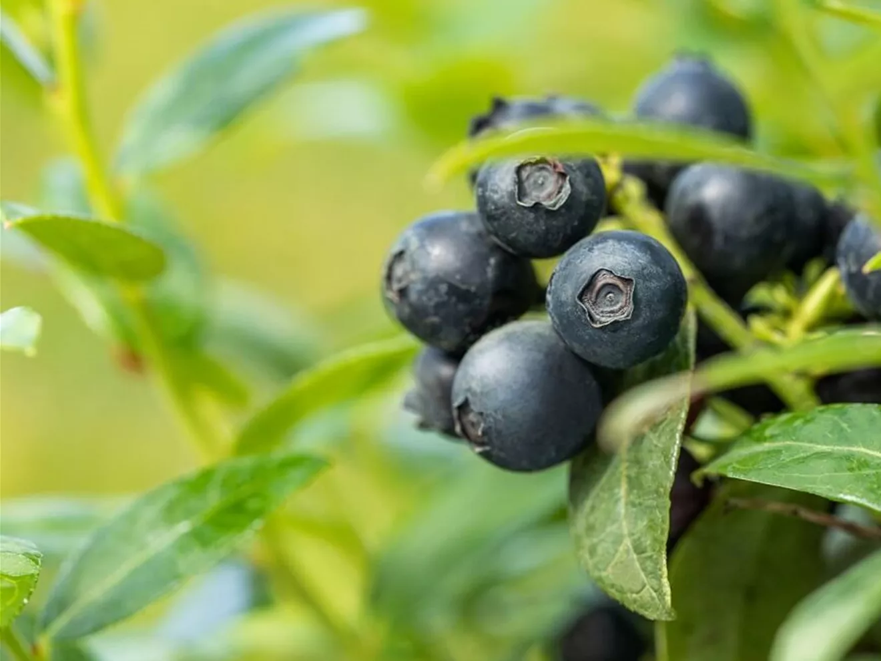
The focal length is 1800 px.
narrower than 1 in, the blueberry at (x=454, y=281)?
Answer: yes
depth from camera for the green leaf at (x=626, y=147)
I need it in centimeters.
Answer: around 12.4 cm
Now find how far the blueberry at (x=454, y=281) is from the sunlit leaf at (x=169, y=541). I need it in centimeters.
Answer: around 3.9 cm
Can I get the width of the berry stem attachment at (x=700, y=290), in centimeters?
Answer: around 0.2 cm
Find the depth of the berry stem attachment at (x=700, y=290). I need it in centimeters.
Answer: around 16.4 cm
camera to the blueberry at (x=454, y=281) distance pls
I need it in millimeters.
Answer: around 160 mm
